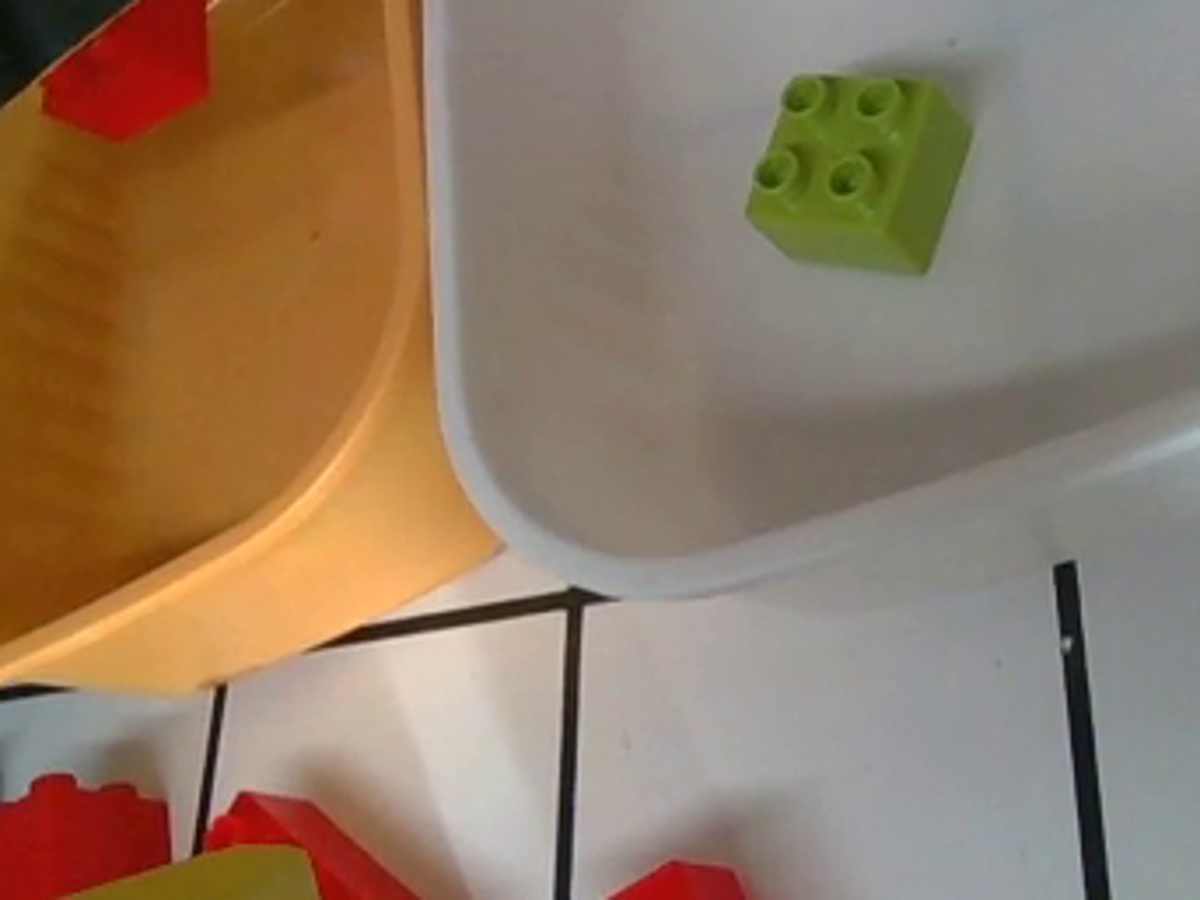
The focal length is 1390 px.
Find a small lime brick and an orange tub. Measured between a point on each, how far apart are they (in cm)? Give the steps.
Small lime brick: pixel (865, 152), depth ≈ 25.3 cm
Orange tub: pixel (152, 467), depth ≈ 35.3 cm
Difference across the image ≈ 18.5 cm
Depth difference = 35.3 - 25.3 = 10.0 cm
Straight-line distance = √(difference across the image² + depth difference²) = √(18.5² + 10.0²) = 21.0 cm
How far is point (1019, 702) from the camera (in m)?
0.225
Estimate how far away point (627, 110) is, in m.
0.303
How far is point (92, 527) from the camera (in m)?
0.343
